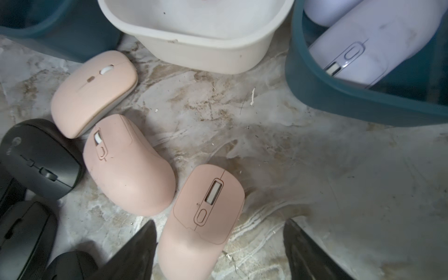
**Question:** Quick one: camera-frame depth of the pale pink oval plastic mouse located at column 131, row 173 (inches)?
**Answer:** 5.6 inches

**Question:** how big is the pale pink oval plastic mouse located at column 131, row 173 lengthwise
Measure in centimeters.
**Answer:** 11.0 centimeters

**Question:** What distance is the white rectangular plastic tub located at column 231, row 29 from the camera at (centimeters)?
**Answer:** 17.9 centimeters

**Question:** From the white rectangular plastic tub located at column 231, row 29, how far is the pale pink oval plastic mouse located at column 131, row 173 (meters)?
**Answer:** 0.177 meters

